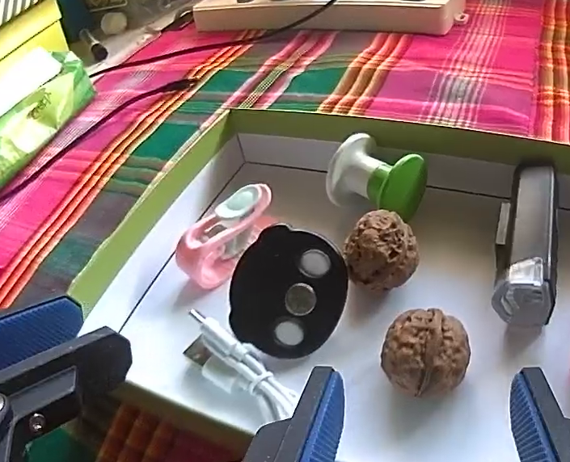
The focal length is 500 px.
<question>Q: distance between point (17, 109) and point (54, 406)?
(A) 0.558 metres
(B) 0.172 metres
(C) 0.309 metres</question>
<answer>C</answer>
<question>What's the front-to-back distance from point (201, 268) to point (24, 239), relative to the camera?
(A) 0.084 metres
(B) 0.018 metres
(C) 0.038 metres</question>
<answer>A</answer>
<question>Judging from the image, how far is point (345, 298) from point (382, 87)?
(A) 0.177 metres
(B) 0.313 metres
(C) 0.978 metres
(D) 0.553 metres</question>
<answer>A</answer>
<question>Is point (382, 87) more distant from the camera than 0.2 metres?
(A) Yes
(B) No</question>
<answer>A</answer>
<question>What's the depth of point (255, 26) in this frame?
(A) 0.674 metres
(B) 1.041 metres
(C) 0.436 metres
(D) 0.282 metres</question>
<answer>C</answer>
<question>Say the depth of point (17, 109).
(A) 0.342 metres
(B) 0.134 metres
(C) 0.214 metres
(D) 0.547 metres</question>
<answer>A</answer>
